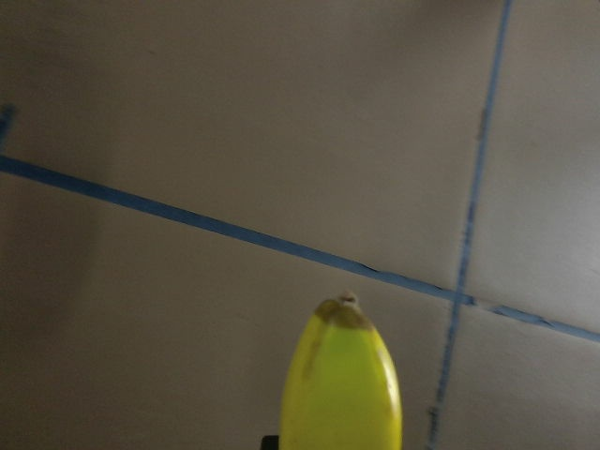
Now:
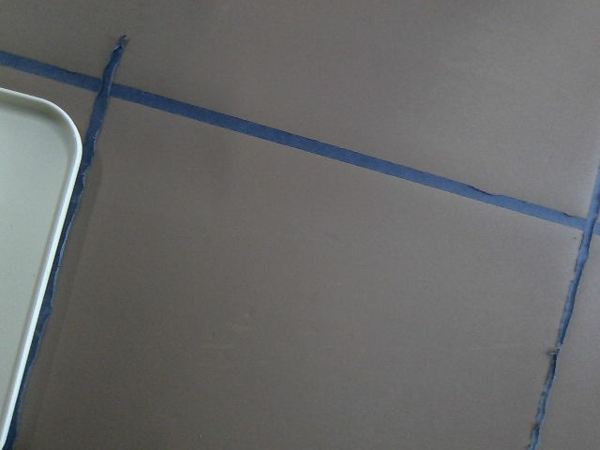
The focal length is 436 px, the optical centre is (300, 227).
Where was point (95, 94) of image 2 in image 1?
out of view
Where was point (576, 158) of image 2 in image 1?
[447, 239]
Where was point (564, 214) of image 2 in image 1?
[438, 287]
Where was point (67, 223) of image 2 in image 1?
out of view
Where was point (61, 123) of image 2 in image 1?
out of view
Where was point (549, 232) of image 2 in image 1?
[426, 303]
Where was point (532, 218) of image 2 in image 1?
[413, 292]
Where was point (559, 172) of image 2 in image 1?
[434, 251]
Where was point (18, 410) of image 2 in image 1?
out of view
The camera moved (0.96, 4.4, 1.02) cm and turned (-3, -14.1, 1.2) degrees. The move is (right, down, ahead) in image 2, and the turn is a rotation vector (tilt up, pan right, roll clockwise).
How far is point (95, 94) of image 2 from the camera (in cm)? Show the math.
In image 1: out of view, so can't triangulate
Estimated depth: about 31.1 cm
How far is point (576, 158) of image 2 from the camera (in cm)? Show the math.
In image 1: (447, 239)
Lens distortion: small
Corrected for the turn = (447, 239) rotated by (3, 14.1, -1.2) degrees = (580, 211)
Disparity in y = 211 - 158 = 53 px
Pixels from centre = 211 - 227 = -16 px
Depth = (focal length * move down - pixels from centre * move ahead) / disparity = (436 * 4.4 - (-16) * 1.02) / 53 = (1918.4 - (-16.32)) / 53 = 1934.72 / 53 = 36.5 cm
